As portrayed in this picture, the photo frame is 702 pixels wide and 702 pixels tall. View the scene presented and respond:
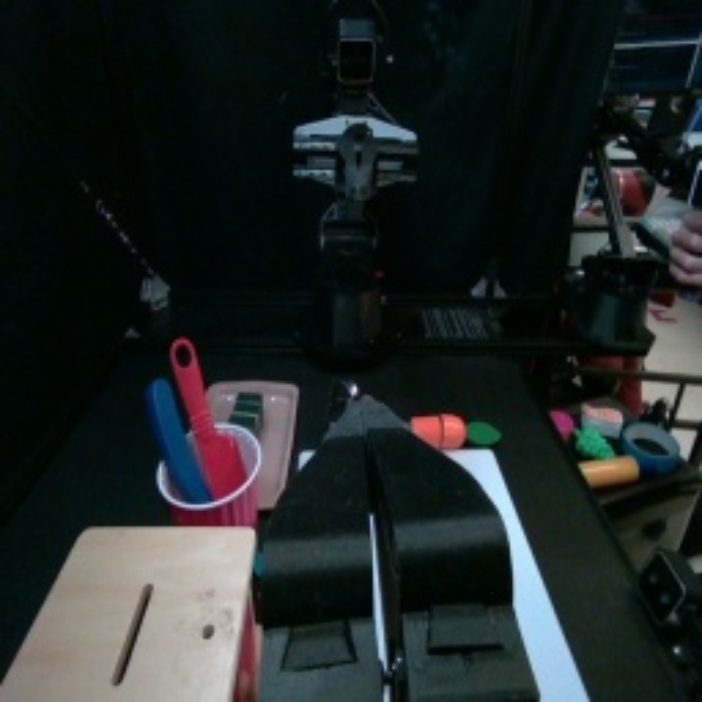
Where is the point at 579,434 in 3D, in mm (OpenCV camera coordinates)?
(488, 122, 896)

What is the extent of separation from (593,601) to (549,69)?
769 mm

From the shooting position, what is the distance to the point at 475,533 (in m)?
0.074

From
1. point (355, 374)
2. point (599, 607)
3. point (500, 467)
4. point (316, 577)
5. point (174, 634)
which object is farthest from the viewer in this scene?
point (355, 374)

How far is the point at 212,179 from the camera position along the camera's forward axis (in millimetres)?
929

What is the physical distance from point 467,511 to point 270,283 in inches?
38.30

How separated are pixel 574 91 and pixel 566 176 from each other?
0.123m

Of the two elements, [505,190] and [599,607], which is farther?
[505,190]

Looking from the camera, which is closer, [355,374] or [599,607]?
[599,607]

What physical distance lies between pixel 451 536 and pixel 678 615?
0.494 m

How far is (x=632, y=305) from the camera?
0.825 metres

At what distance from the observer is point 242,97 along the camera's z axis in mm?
871

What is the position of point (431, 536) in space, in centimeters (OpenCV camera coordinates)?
(1.4, 2.4, 7.5)

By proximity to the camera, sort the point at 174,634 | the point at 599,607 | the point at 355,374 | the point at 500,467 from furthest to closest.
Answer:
the point at 355,374
the point at 500,467
the point at 599,607
the point at 174,634

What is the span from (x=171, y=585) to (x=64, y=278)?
1.830ft

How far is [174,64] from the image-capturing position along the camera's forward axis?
0.848 m

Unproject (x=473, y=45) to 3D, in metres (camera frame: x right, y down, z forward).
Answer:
(0.244, -0.472, 0.843)

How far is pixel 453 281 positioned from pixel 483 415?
1.203 ft

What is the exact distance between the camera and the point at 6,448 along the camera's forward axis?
59.2cm

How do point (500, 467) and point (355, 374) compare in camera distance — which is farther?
point (355, 374)

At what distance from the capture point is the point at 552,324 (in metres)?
0.971

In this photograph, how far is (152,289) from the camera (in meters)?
0.980

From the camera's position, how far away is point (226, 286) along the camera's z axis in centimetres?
102.2
